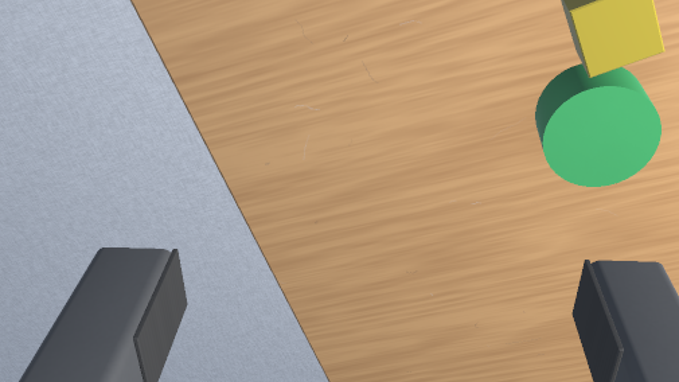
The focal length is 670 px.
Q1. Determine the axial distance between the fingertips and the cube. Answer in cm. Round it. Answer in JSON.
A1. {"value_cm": 17}

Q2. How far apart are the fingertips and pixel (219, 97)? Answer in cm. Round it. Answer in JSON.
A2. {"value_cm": 23}

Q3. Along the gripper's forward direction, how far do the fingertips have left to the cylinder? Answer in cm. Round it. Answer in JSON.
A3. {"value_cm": 17}

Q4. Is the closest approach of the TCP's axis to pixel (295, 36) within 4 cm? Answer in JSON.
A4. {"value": false}

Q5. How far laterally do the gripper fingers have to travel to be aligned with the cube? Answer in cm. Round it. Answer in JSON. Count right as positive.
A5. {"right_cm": 9}

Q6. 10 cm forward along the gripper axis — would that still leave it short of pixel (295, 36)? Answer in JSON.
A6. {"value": true}

